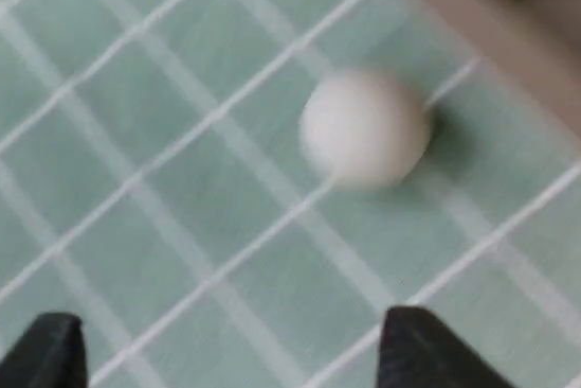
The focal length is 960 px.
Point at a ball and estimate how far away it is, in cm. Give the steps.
Position in the image: (366, 122)
Opposite edges: (311, 94), (415, 163)
Apparent span = sqrt((415 - 311)^2 + (163 - 94)^2) = 125 px
Real span: about 4.1 cm
Distance from the camera = focal length * real span / apparent span = 960 * 4.1 / 125 = 31.5 cm
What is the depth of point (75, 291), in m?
0.35
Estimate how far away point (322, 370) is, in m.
0.32
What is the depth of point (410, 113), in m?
0.31
